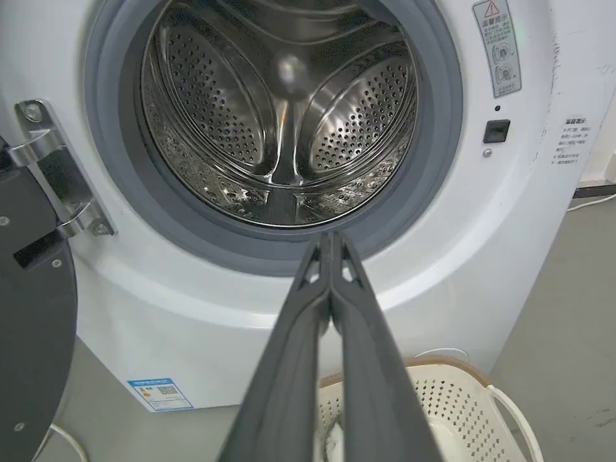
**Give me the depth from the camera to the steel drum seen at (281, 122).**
66.5 cm

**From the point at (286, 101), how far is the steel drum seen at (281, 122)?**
4.5 cm

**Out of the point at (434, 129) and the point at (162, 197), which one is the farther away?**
The point at (162, 197)

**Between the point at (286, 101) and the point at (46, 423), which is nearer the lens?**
The point at (46, 423)

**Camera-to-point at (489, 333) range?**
44.9 cm

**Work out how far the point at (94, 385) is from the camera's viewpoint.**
65.4 cm

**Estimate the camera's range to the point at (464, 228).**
34.8 cm

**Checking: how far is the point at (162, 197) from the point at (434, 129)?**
28.7 cm

